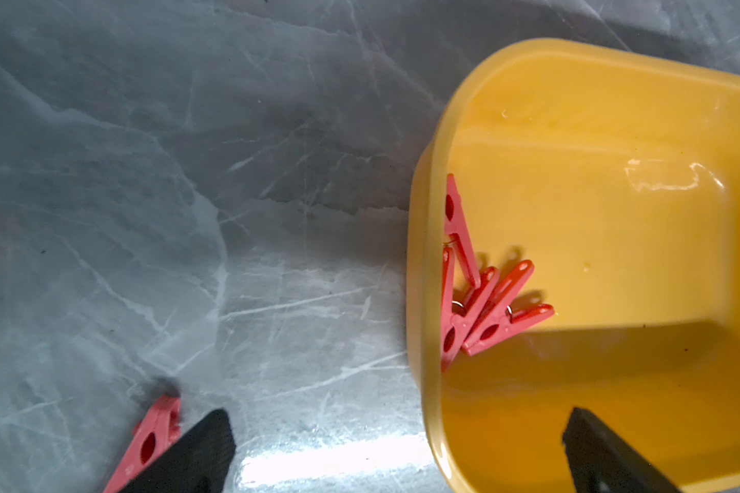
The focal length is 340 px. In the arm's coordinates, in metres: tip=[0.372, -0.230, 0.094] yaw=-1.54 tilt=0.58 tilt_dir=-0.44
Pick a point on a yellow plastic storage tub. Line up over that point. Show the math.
Yellow plastic storage tub: pixel (680, 188)
Going straight down, the gripper lands at: (362, 348)
Error right in the image ≈ 0.202 m
Error up in the image ≈ 0.080 m
Image right, in the arm's axes = (cos(yaw), sin(yaw)) = (cos(-1.54), sin(-1.54)) = (0.031, -1.000)
Image up, in the arm's axes = (-sin(yaw), cos(yaw)) = (1.000, 0.031)
Move = error right × image right + error up × image up = 0.202 × (0.031, -1.000) + 0.080 × (1.000, 0.031) = (0.086, -0.200) m
New position = tip + move = (0.372, -0.230) + (0.086, -0.200) = (0.458, -0.430) m
Length of the move = √(0.086² + (-0.200)²) = 0.218 m
Lined up before moving (within 0.02 m)? 0.218 ≥ 0.02, so no
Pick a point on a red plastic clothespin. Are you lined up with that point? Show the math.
Red plastic clothespin: pixel (458, 322)
Going straight down, the gripper lands at: (362, 348)
Error right in the image ≈ 0.043 m
Error up in the image ≈ 0.012 m
Image right, in the arm's axes = (cos(yaw), sin(yaw)) = (cos(-1.54), sin(-1.54)) = (0.031, -1.000)
Image up, in the arm's axes = (-sin(yaw), cos(yaw)) = (1.000, 0.031)
Move = error right × image right + error up × image up = 0.043 × (0.031, -1.000) + 0.012 × (1.000, 0.031) = (0.013, -0.043) m
New position = tip + move = (0.372, -0.230) + (0.013, -0.043) = (0.385, -0.273) m
Length of the move = √(0.013² + (-0.043)²) = 0.045 m
Lined up (within 0.02 m)? 0.045 ≥ 0.02, so no
